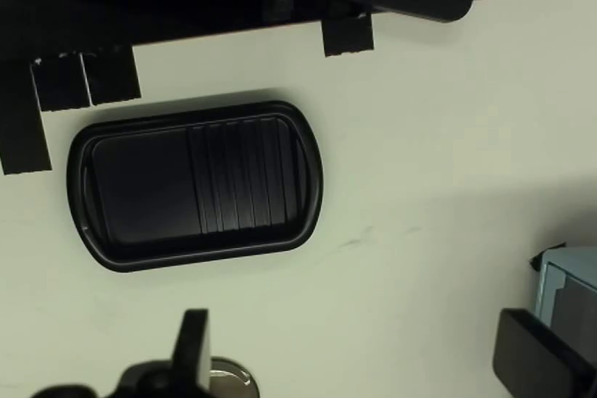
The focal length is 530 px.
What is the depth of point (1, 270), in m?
0.582
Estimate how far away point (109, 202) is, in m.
0.553
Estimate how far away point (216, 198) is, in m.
0.556
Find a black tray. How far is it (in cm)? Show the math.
Location: (194, 183)
Opposite edges: (70, 203), (320, 170)
Apparent size = sqrt((320 - 70)^2 + (203 - 170)^2) = 252 px
True size: about 25.6 cm
Depth = focal length * true size / apparent size = 530 * 25.6 / 252 = 53.8 cm
